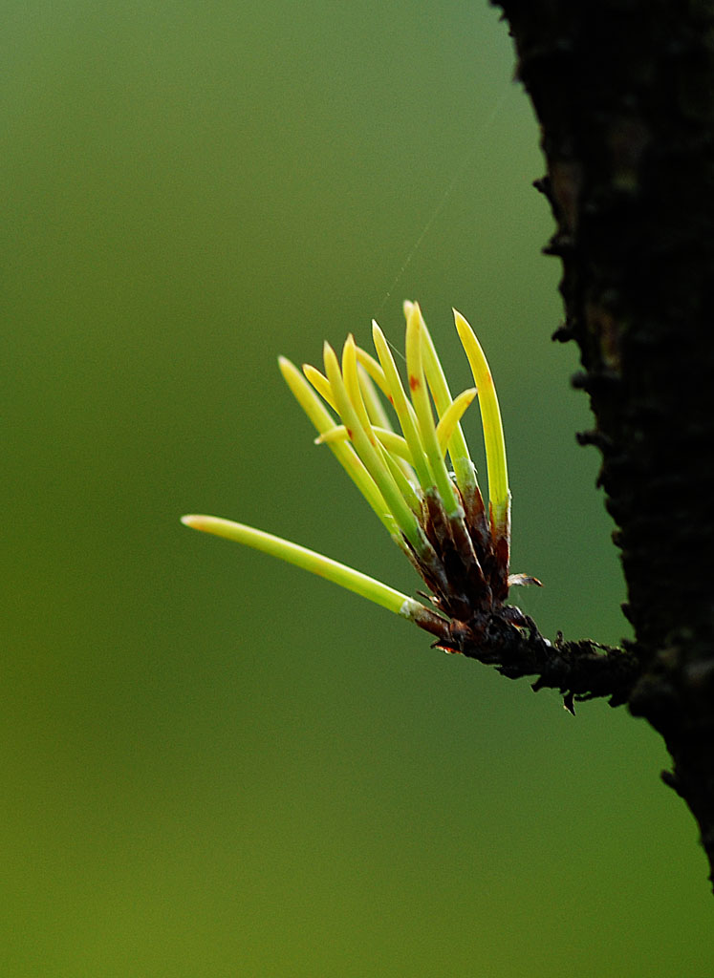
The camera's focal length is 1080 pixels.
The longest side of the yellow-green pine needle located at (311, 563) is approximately 2.0 cm.
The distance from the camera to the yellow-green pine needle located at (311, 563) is 8.3 cm.
